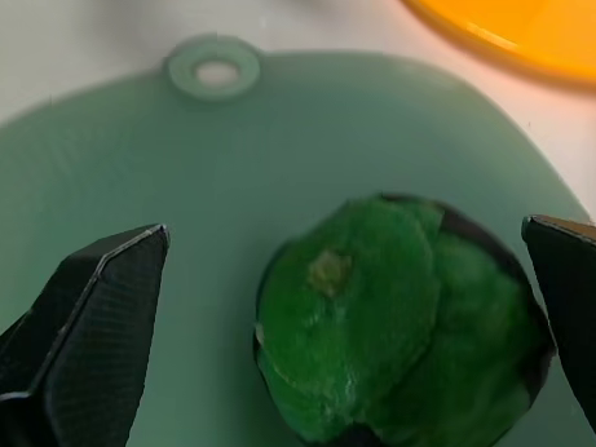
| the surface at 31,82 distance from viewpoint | 18.9cm |
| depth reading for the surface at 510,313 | 8.9cm |
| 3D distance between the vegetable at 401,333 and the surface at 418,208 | 2.4cm |
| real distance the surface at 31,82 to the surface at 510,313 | 18.3cm |
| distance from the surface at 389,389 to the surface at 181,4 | 19.8cm |
